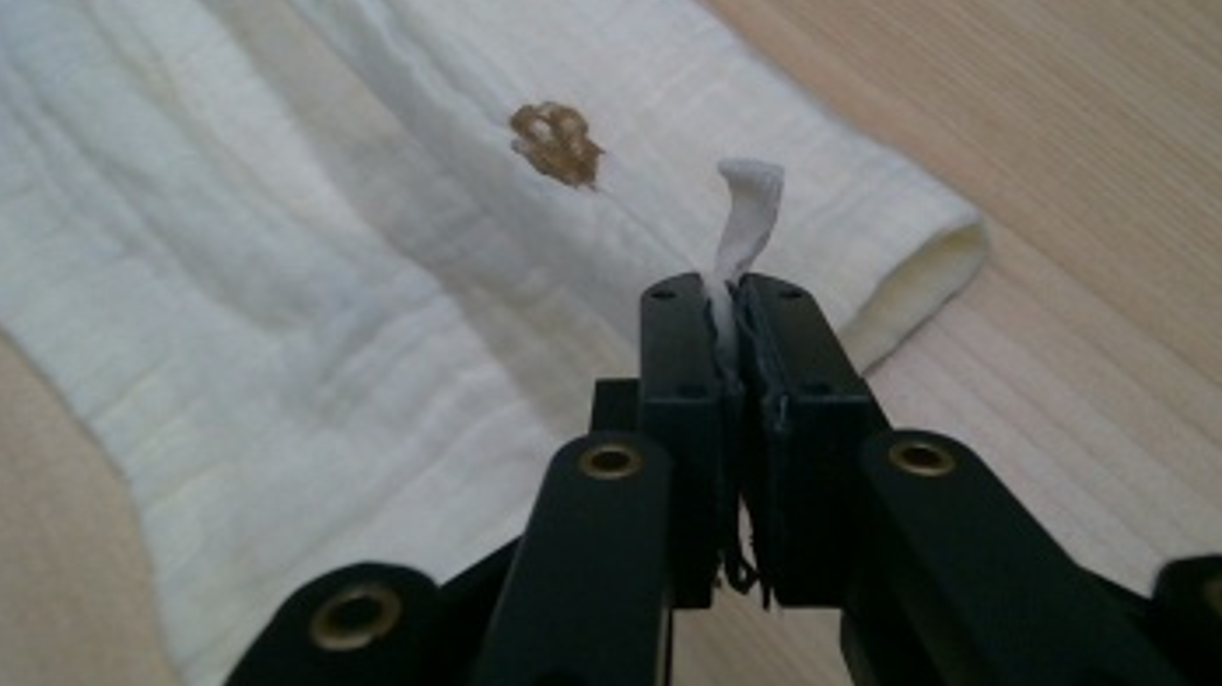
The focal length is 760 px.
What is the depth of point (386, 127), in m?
0.179
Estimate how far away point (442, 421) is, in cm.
14.0
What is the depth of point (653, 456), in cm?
6.9
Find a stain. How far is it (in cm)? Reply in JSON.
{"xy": [561, 152], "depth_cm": 16.6}
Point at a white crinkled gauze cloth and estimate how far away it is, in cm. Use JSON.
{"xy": [239, 47], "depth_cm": 19.2}
